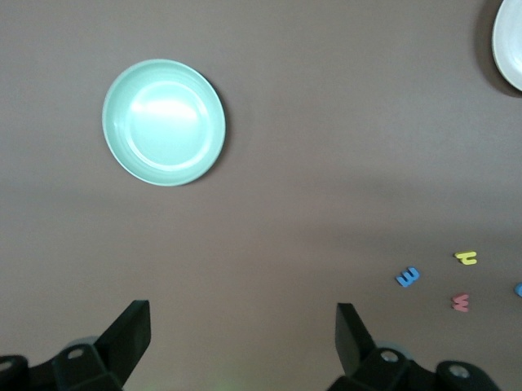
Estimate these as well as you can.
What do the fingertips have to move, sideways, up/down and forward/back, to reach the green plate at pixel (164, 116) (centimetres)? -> left 15.6 / up 16.9 / forward 37.9
